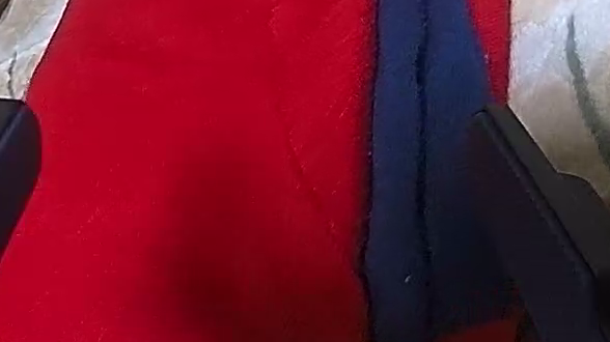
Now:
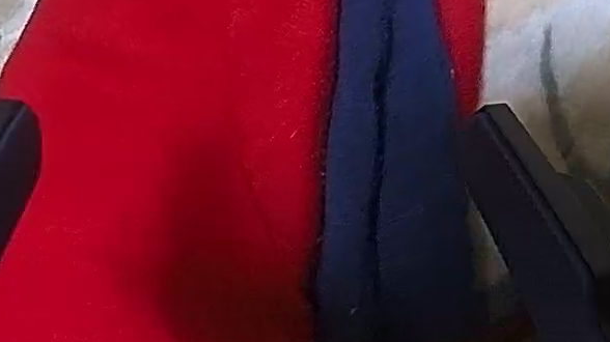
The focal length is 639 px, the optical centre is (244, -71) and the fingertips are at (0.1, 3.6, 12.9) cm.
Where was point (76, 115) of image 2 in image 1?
[110, 116]
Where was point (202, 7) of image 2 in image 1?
[241, 6]
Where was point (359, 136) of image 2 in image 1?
[403, 117]
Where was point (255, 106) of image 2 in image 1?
[301, 93]
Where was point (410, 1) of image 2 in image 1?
out of view
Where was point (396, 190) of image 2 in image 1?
[440, 167]
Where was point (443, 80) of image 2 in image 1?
[477, 66]
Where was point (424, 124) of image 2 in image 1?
[462, 106]
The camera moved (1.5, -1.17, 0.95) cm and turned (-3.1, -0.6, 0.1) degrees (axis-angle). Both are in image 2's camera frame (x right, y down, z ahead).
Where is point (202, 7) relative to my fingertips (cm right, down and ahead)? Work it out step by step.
In image 1: (241, 6)
Lens distortion: small
With the camera's turn undone = (241, 6) rotated by (3.1, 0.6, -0.1) degrees = (248, -29)
Shift in x = 248 - 202 = 46 px
Pixels from centre = 248 - 244 = 4 px
Depth = (focal length · move right - pixels from centre · move ahead) / shift = (639 · 1.5 - 4 · 0.95) / 46 = (958.5 - 3.8) / 46 = 954.7 / 46 = 20.8 cm
Right of the camera = (x - centre x) · depth / focal length = (202 - 244) · 20.8 / 639 = -1.4 cm
Down from the camera = (y - centre y) · depth / focal length = (7 - (-71)) · 20.8 / 639 = 2.5 cm
Offset = (right, down, depth) - fingertips = (-1.4, 2.5, 20.8) - (0.1, 3.6, 12.9) = (-1.5, -1.1, 7.9) cm
Between the fingers? no
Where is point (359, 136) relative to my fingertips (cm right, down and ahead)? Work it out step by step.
In image 1: (403, 117)
Lens distortion: significant, but it mostly cancels in the depth
With the camera's turn undone = (403, 117) rotated by (3.1, 0.6, -0.1) degrees = (408, 80)
Shift in y = 80 - 136 = -56 px
Pixels from centre = 80 - (-71) = 151 px
Depth = (focal length · move down - pixels from centre · move ahead) / shift = (639 · (-1.17) - 151 · 0.95) / (-56) = (-747.63 - 143.45) / (-56) = -891.08 / (-56) = 15.9 cm
Right of the camera ≈ 3.0 cm
Down from the camera ≈ 5.4 cm
Offset = (right, down, depth) - fingertips = (3.0, 5.4, 15.9) - (0.1, 3.6, 12.9) = (2.9, 1.8, 3.0) cm
Between the fingers? no
